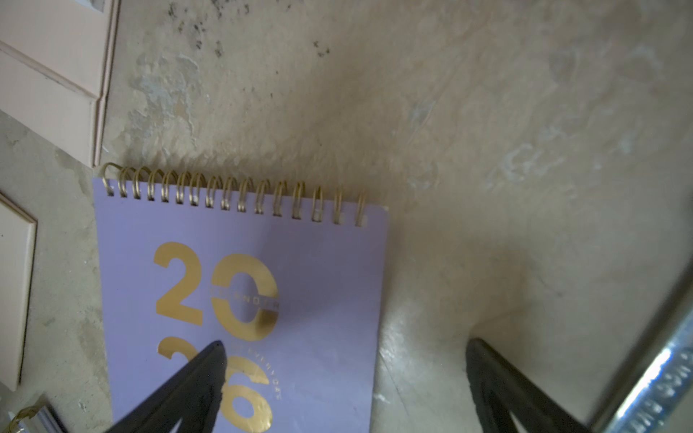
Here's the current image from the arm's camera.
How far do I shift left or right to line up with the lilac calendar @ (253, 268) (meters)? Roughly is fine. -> Around 0.04m left.
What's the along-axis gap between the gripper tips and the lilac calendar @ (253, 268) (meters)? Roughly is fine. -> 0.03m.
